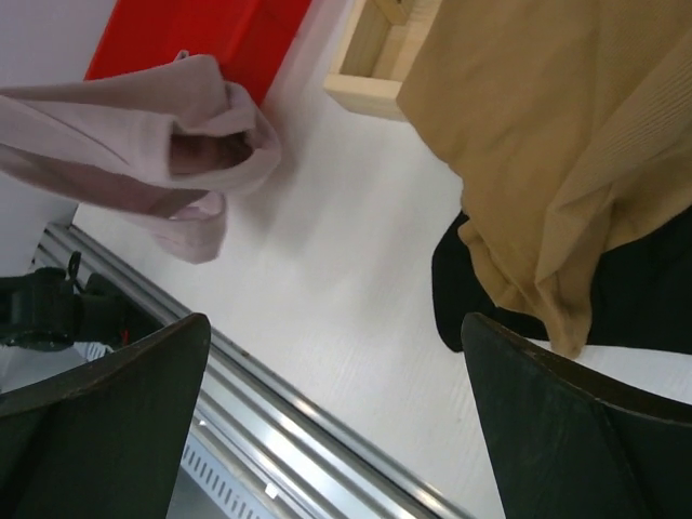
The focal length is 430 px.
Query: To back off from the red tray near <249, 35>, should the gripper slide right or left?
Result: right
Query: The black garment near <642, 280> is where the red tray near <249, 35> has to end up. Which way does it move, left or right?
Result: right
Query: The black garment near <642, 280> is the goal: which vertical direction on screen gets the red tray near <249, 35> there?
Result: down
Query: Is the red tray near <249, 35> farther from the camera than the black garment near <642, 280>? Answer farther if so, closer if not.
Result: farther
